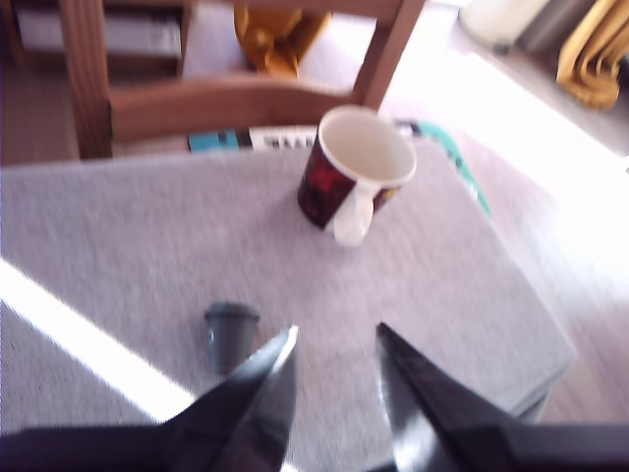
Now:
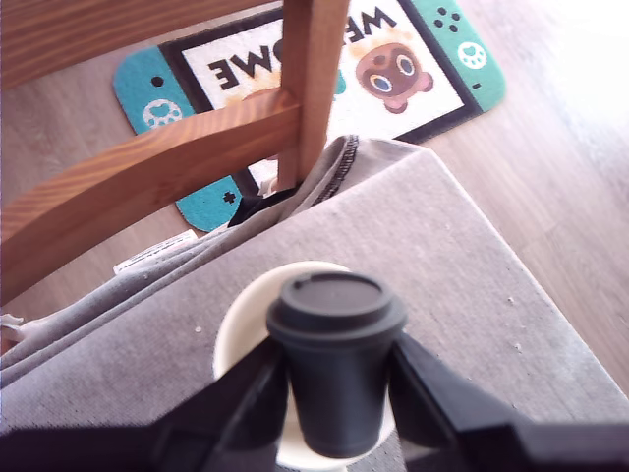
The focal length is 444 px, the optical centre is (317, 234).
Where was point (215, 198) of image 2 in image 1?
hidden
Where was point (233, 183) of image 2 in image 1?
hidden
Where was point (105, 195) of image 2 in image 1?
[245, 101]
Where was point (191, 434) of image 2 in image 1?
on the gripper
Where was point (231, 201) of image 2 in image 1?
hidden
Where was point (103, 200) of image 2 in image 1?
[242, 104]
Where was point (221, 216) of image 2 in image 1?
hidden
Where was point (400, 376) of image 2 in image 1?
on the gripper
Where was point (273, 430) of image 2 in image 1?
on the gripper
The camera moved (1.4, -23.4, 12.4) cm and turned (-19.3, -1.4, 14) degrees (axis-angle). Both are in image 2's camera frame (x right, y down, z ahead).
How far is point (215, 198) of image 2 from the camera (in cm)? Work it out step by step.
In image 1: hidden, so can't triangulate
Depth ≈ 85.5 cm
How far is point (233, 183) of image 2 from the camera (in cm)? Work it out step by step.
In image 1: hidden, so can't triangulate
Depth ≈ 87.4 cm
